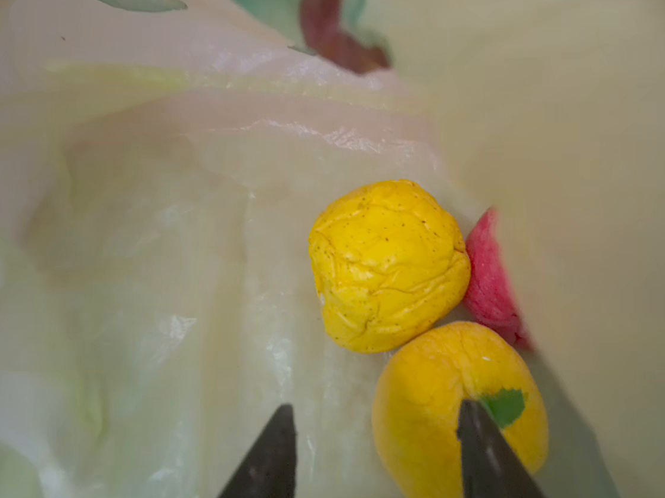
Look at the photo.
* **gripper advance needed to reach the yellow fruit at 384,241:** 0.074 metres
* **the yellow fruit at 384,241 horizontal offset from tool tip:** right 0.004 metres
